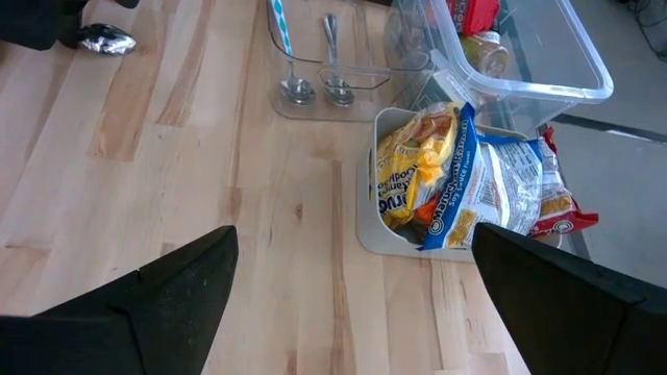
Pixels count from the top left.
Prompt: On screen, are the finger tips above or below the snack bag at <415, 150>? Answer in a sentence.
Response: The finger tips appear below the snack bag at <415, 150> in the picture.

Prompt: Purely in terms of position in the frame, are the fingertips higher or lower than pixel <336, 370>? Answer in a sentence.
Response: The fingertips are higher in the frame.

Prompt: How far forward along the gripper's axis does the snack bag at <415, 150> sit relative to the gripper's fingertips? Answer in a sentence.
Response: The axial distance from the jaws to the snack bag at <415, 150> is 206 mm.

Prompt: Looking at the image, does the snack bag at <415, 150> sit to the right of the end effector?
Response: yes

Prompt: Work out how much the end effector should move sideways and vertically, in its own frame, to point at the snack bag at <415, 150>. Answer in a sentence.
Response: To line the gripper up with the snack bag at <415, 150> in its own frame, it should move 65 mm to the right and 23 mm down.

